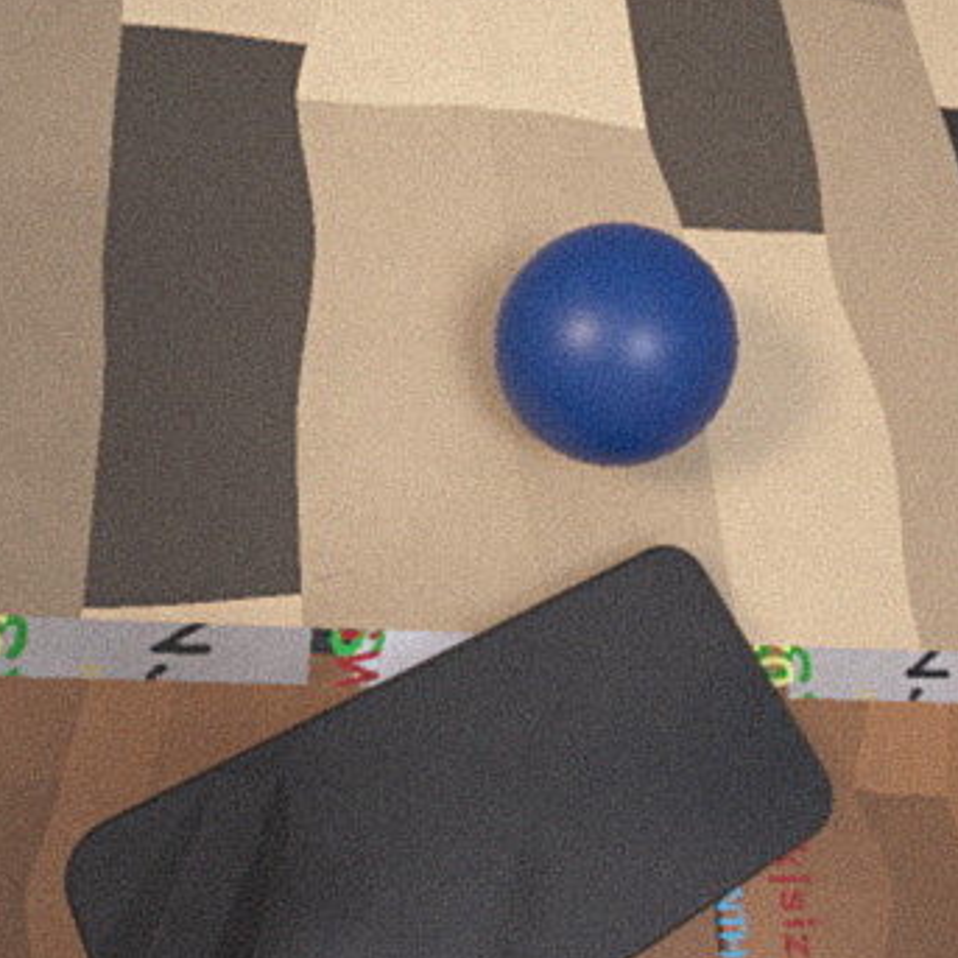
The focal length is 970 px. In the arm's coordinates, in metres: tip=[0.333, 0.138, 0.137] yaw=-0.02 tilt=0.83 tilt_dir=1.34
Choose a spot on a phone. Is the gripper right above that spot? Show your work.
Phone: pixel (490, 833)
Where the gripper would land if it went straight down: (473, 840)
Offset right in the image: about 0.004 m
Offset up in the image: about 0.002 m
Image right, in the arm's axes = (cos(yaw), sin(yaw)) = (cos(-0.02), sin(-0.02)) = (1.000, -0.020)
Image up, in the arm's axes = (-sin(yaw), cos(yaw)) = (0.020, 1.000)
Move = offset right * image right + offset up * image up = 0.004 * (1.000, -0.020) + 0.002 * (0.020, 1.000) = (0.004, 0.002) m
Goal = tip + move = (0.333, 0.138) + (0.004, 0.002) = (0.337, 0.140) m
Length of the move = sqrt(0.004^2 + 0.002^2) = 0.004 m
Lined up (within 0.02 m)? 0.004 < 0.02, so yes
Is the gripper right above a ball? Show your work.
Ball: pixel (615, 344)
Where the gripper would land if it went straight down: (473, 840)
Offset right in the image: about 0.022 m
Offset up in the image: about 0.092 m
Image right, in the arm's axes = (cos(yaw), sin(yaw)) = (cos(-0.02), sin(-0.02)) = (1.000, -0.020)
Image up, in the arm's axes = (-sin(yaw), cos(yaw)) = (0.020, 1.000)
Move = offset right * image right + offset up * image up = 0.022 * (1.000, -0.020) + 0.092 * (0.020, 1.000) = (0.024, 0.092) m
Goal = tip + move = (0.333, 0.138) + (0.024, 0.092) = (0.357, 0.230) m
Length of the move = sqrt(0.024^2 + 0.092^2) = 0.095 m
Lined up (within 0.02 m)? 0.095 >= 0.02, so no
